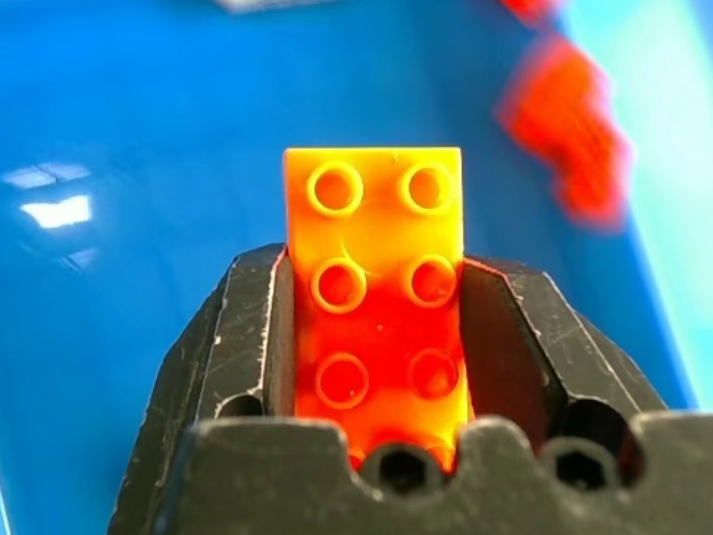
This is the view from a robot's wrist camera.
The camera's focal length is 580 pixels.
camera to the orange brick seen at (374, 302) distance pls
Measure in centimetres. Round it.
approximately 10 cm
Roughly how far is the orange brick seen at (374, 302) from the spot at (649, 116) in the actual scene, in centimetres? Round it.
approximately 14 cm
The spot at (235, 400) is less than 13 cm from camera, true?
yep
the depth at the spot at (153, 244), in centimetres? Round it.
approximately 16 cm
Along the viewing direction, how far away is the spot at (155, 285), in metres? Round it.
approximately 0.16 m
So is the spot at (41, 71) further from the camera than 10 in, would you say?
nope
